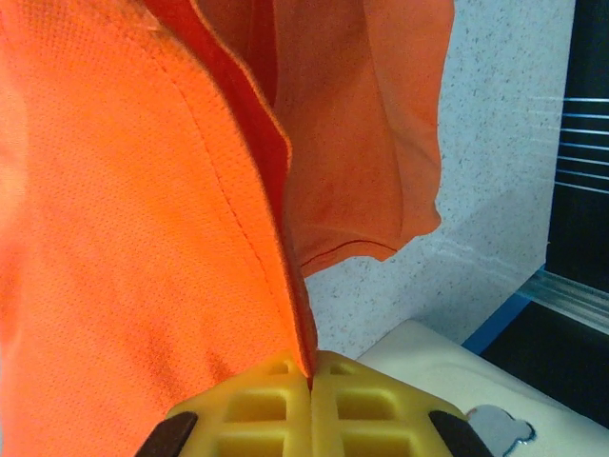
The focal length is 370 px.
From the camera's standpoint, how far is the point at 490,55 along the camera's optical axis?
0.308 meters

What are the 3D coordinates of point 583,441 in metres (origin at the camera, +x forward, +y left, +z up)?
(0.236, -0.177, -0.133)

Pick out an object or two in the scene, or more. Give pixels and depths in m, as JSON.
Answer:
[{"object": "holder", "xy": [447, 366], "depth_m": 0.306}]

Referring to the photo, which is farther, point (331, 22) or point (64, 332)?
point (331, 22)

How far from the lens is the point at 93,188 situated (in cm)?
13.6

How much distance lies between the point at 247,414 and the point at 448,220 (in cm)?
31.7

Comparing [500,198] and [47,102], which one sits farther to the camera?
[500,198]

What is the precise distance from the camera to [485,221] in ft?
1.281

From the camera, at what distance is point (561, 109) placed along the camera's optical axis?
0.410m

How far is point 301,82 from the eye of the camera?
209mm

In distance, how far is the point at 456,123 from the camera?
309 mm

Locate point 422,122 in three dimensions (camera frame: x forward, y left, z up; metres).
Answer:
(0.278, -0.087, 0.082)

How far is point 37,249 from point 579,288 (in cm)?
62.7

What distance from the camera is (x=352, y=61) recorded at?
0.224m

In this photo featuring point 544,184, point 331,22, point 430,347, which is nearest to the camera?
point 331,22

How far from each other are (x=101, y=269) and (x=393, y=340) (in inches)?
10.55

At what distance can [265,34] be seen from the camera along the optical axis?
184mm

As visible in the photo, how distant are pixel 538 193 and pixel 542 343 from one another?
0.219 metres
